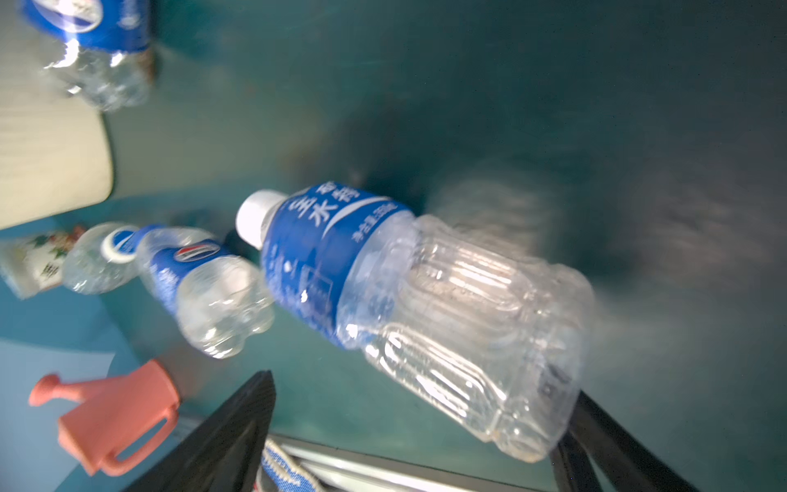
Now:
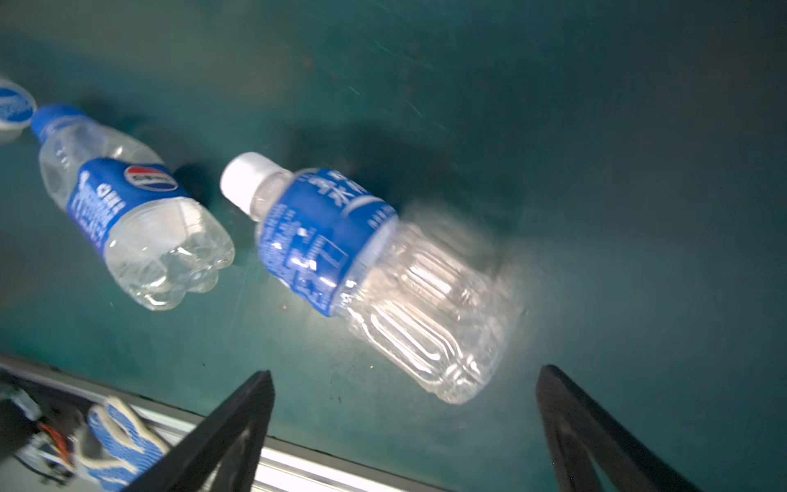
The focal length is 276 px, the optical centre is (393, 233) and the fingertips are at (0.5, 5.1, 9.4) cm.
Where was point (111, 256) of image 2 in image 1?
[182, 323]
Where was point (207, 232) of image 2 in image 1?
[241, 278]
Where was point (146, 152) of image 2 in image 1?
[199, 233]
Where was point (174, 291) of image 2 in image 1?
[233, 337]
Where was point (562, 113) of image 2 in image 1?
out of view
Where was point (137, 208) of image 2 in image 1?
[186, 278]
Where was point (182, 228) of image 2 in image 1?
[219, 282]
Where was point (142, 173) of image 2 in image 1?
[190, 250]
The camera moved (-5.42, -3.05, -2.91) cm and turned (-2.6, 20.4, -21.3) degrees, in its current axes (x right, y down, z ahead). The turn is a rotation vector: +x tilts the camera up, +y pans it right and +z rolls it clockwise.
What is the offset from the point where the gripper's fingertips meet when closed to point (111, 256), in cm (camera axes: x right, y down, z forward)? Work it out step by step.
Same point in image 1: (182, 323)
Lens distortion: small
Without the rotation = (182, 323) rotated by (2.6, -20.4, 21.3) degrees = (-71, 204)
Parallax in x = -71 - 111 = -182 px
Pixels from centre = -71 - 393 = -464 px
Depth = (focal length × move right - pixels from centre × move ahead) / parallax = (276 × (-5.42) - (-464) × (-2.91)) / (-182) = (-1495.92 - 1350.24) / (-182) = -2846.16 / (-182) = 15.6 cm
Right of the camera = (x - centre x) × depth / focal length = (111 - 393) × 15.6 / 276 = -15.9 cm
Down from the camera = (y - centre y) × depth / focal length = (256 - 233) × 15.6 / 276 = 1.3 cm
From the fingertips = (right, down, depth) - fingertips = (-15.9, 1.3, 15.6) - (0.5, 5.1, 9.4) = (-16.4, -3.8, 6.2) cm
Between the fingers? no
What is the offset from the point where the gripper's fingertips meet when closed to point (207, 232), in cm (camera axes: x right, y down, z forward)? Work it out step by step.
Same point in image 1: (241, 278)
Lens distortion: small
Without the rotation = (241, 278) rotated by (2.6, -20.4, 21.3) degrees = (69, 178)
Parallax in x = 69 - 207 = -138 px
Pixels from centre = 69 - 393 = -324 px
Depth = (focal length × move right - pixels from centre × move ahead) / parallax = (276 × (-5.42) - (-324) × (-2.91)) / (-138) = (-1495.92 - 942.84) / (-138) = -2438.76 / (-138) = 17.7 cm
Right of the camera = (x - centre x) × depth / focal length = (207 - 393) × 17.7 / 276 = -11.9 cm
Down from the camera = (y - centre y) × depth / focal length = (232 - 233) × 17.7 / 276 = -0.1 cm
From the fingertips = (right, down, depth) - fingertips = (-11.9, -0.1, 17.7) - (0.5, 5.1, 9.4) = (-12.4, -5.2, 8.3) cm
Between the fingers? no
